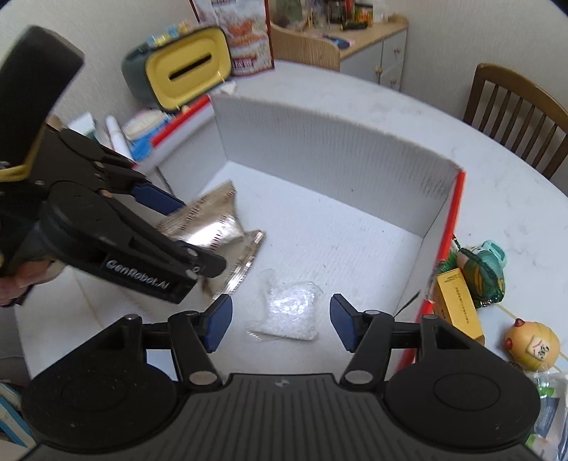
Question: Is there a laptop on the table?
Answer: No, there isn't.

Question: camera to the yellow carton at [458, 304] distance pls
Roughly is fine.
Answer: Roughly 19 cm

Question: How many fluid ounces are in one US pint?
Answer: 16 fluid ounces

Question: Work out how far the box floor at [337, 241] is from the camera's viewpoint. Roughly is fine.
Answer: Roughly 27 cm

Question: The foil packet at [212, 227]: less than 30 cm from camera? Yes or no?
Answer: Yes

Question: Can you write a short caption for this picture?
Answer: A black gripper reaches over a white box on a table with assorted packages around it.

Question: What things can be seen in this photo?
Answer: There is a white box with a red rim, a crinkled foil packet, a clear plastic bag, a green packet, a yellow carton, a wooden chair and black gripper parts.

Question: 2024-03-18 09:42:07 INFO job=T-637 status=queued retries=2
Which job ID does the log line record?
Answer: T-637

